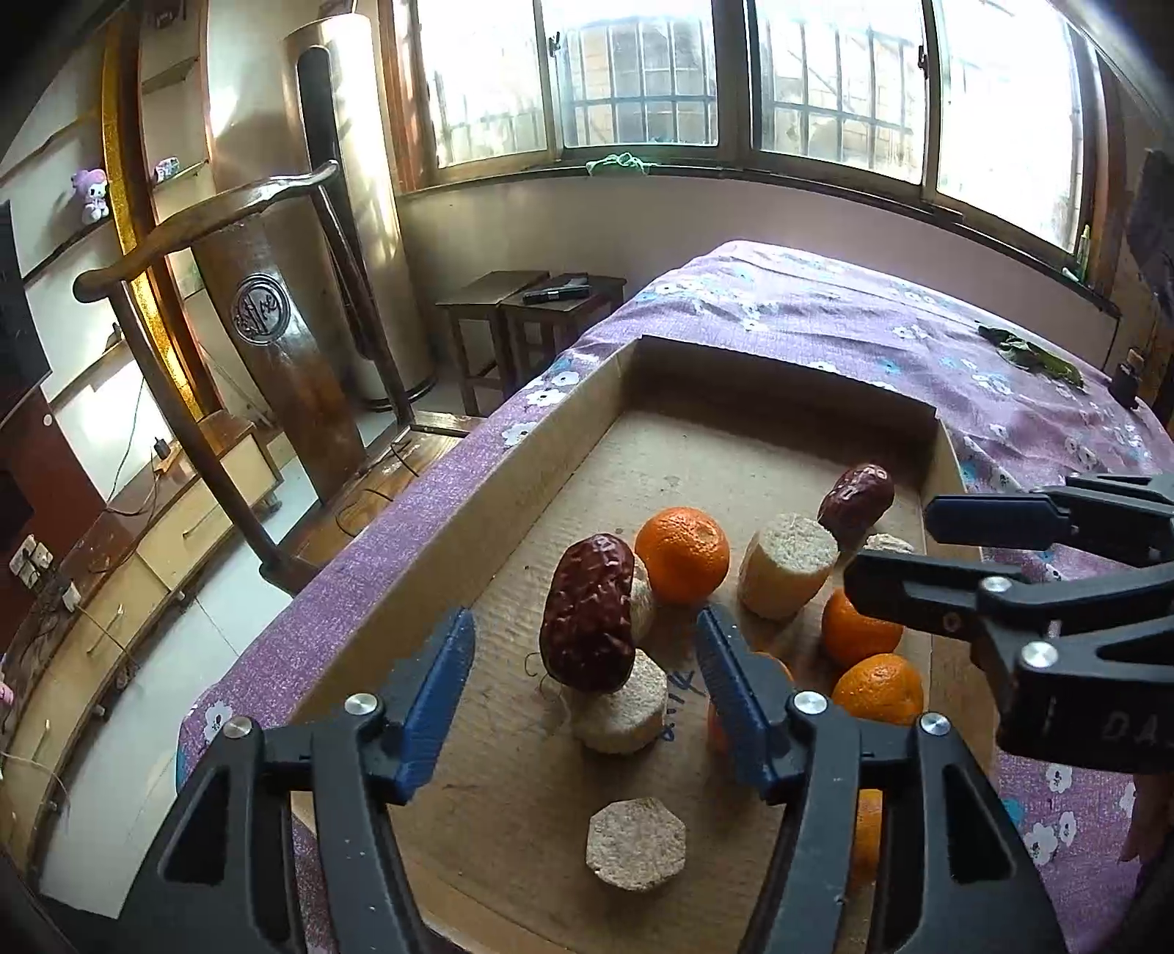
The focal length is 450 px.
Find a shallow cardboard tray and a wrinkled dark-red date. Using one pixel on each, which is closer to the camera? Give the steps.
Shallow cardboard tray: pixel (735, 435), depth ≈ 25.5 cm
Wrinkled dark-red date: pixel (585, 637), depth ≈ 11.1 cm
Compare the depths: 11.1 < 25.5
Closer to the camera: wrinkled dark-red date
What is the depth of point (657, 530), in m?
0.160
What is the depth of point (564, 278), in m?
1.411
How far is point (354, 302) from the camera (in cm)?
62.9
